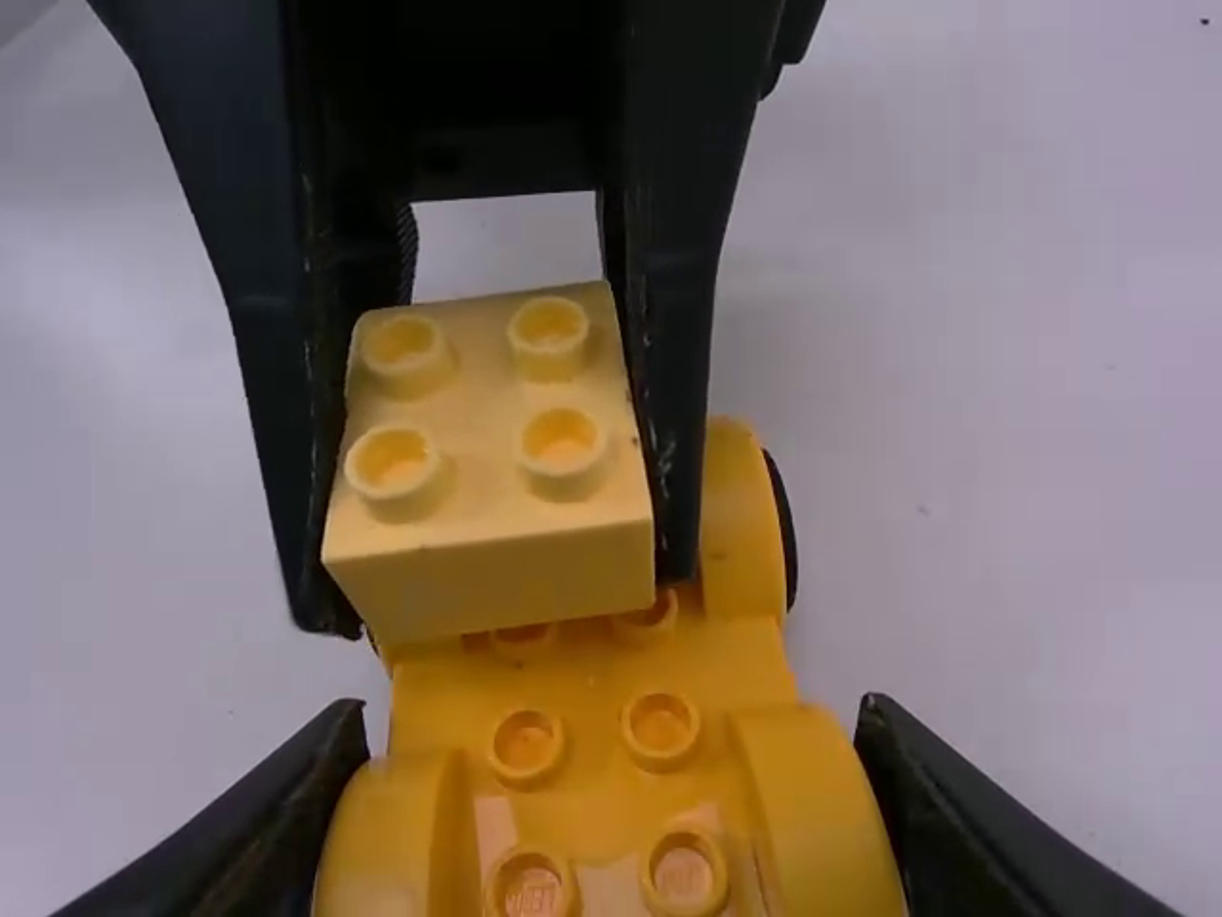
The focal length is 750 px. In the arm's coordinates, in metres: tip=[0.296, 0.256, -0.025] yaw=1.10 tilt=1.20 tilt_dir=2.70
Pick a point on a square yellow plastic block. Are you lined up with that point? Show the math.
Square yellow plastic block: pixel (489, 497)
Spot straight below the gripper: (618, 742)
Gap right in the image ≈ -0.010 m
Gap up in the image ≈ 0.012 m
Image right, in the arm's axes = (cos(yaw), sin(yaw)) = (cos(1.10), sin(1.10)) = (0.454, 0.891)
Image up, in the arm's axes = (-sin(yaw), cos(yaw)) = (-0.891, 0.454)
Move = gap right × image right + gap up × image up = -0.010 × (0.454, 0.891) + 0.012 × (-0.891, 0.454) = (-0.015, -0.003) m
Target = tip + move = (0.296, 0.256) + (-0.015, -0.003) = (0.281, 0.253) m
Length of the move = √((-0.015)² + (-0.003)²) = 0.015 m
Lined up (within 0.02 m)? 0.015 < 0.02, so yes
